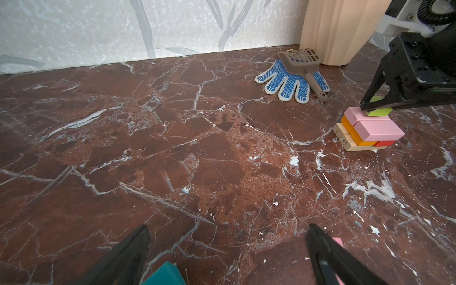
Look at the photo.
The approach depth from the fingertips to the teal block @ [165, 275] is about 1.4 centimetres.
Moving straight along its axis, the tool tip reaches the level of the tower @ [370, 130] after 16.4 centimetres.
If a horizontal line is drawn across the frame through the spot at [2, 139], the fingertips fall below it.
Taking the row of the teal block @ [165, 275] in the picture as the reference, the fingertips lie above it.
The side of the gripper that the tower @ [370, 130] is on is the right.
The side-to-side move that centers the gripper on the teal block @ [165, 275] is 5.3 centimetres left.
